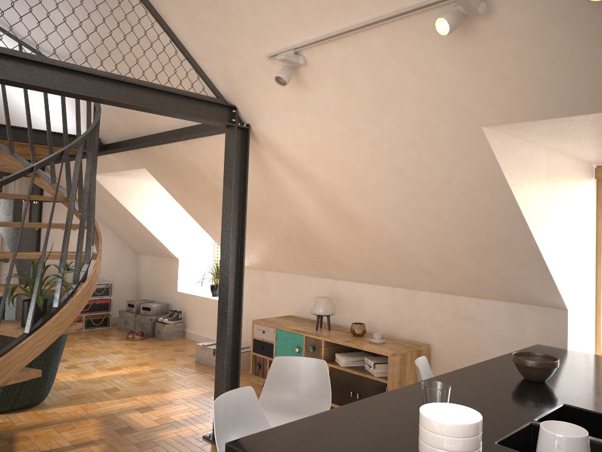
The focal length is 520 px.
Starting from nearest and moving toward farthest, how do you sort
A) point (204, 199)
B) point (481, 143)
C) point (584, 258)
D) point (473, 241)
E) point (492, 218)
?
point (481, 143)
point (492, 218)
point (473, 241)
point (584, 258)
point (204, 199)

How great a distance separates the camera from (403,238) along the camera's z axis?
13.6ft

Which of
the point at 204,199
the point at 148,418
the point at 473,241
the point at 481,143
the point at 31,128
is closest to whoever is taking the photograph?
the point at 481,143

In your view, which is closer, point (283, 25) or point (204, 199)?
point (283, 25)

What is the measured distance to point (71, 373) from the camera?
5.44 meters

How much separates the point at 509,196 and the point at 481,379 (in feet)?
3.98

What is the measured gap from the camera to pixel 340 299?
533cm

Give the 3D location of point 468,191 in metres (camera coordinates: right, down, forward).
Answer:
(1.07, -0.08, 3.34)

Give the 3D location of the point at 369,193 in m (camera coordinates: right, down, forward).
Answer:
(0.51, -0.08, 3.90)

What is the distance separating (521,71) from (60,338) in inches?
163

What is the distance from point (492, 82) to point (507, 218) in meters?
1.06

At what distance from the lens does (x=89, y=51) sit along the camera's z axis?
440cm

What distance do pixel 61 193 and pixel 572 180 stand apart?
4.28 metres

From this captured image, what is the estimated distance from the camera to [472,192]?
10.9 feet

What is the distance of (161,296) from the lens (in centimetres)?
791

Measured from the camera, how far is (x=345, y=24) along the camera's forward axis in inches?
111

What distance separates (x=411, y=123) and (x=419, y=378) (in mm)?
1464

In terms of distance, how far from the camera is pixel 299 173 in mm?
4184

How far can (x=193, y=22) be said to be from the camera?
344cm

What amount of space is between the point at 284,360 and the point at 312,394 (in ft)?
0.80

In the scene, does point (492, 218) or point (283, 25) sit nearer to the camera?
point (283, 25)

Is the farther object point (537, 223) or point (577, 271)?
point (577, 271)

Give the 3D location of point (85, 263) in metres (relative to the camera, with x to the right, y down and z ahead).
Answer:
(-1.60, 0.44, 3.87)
